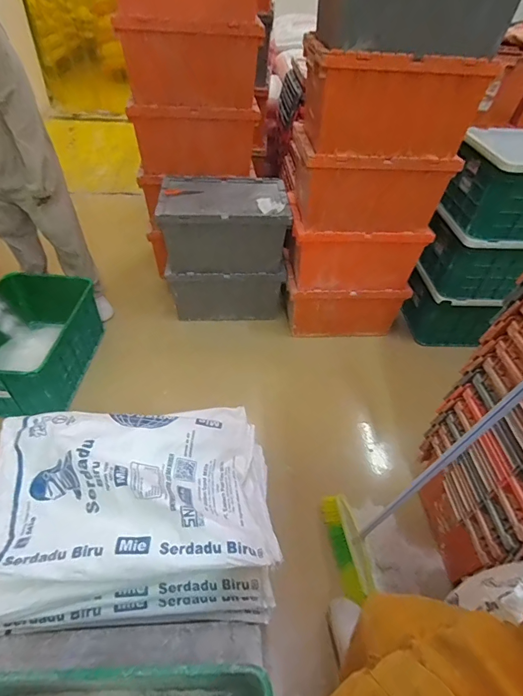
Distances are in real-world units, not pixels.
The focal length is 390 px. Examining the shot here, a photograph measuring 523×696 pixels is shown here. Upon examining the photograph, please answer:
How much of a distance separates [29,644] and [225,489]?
62.3 centimetres

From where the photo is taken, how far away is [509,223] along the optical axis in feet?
5.51

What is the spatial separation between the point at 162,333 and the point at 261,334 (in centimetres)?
52.6

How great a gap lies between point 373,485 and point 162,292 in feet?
5.65

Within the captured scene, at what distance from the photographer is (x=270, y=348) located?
1.99 meters

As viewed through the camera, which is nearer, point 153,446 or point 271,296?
point 153,446

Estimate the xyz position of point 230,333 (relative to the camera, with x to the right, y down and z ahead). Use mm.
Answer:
(-165, -77, 2091)

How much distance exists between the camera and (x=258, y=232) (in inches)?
73.12

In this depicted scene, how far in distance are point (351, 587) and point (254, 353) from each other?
1.09 meters

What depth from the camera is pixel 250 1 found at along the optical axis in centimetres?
157.5

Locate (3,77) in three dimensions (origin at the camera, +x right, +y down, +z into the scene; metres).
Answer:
(-0.949, -0.998, 1.440)

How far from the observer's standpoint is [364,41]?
1.25m

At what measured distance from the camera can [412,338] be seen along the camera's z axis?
2.42m

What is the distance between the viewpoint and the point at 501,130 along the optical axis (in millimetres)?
1841

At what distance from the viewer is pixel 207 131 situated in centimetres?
188.0

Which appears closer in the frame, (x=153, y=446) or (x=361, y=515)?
(x=153, y=446)

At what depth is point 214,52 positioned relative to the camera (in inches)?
67.56

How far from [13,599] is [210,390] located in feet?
3.67

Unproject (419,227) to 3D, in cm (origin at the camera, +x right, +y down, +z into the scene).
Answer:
(73.2, -55.8, 181.3)

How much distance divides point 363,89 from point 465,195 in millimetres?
761

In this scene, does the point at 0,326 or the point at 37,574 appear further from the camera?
the point at 0,326

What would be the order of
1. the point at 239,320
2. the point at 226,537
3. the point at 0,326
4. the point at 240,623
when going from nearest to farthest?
the point at 226,537
the point at 240,623
the point at 0,326
the point at 239,320

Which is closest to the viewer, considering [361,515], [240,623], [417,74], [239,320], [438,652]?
[438,652]
